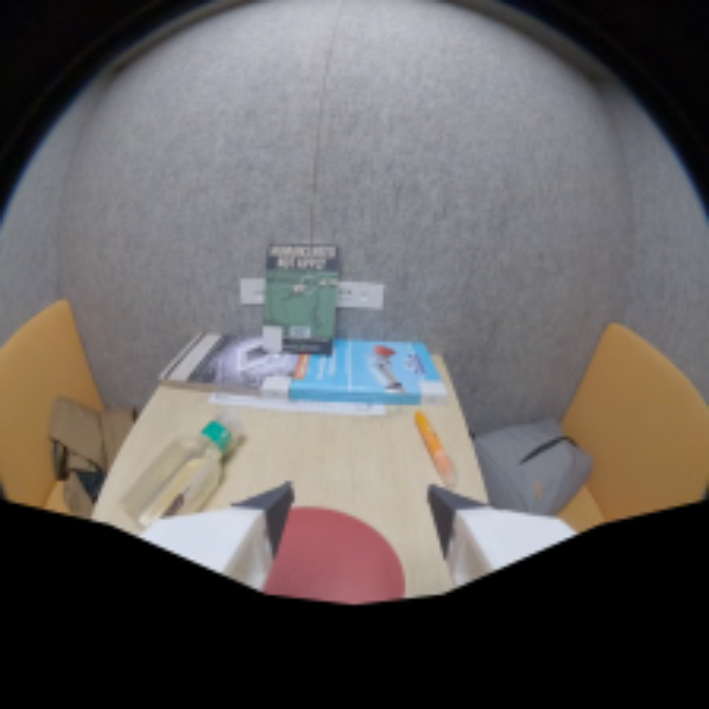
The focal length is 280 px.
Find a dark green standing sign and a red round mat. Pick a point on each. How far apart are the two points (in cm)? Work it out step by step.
Dark green standing sign: at (302, 295), depth ≈ 50.0 cm
Red round mat: at (333, 558), depth ≈ 21.2 cm
Offset across the image ≈ 31.6 cm
Depth offset = 50.0 − 21.2 = 28.8 cm
Straight-line distance = √(offset across the image² + depth offset²) = √(31.6² + 28.8²) = 42.8 cm
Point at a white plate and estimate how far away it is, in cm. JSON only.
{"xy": [362, 295], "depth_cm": 54.3}
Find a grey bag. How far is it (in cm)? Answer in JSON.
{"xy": [530, 466], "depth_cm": 45.7}
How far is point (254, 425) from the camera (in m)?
0.374
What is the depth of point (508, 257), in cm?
50.7
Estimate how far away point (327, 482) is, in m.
0.301
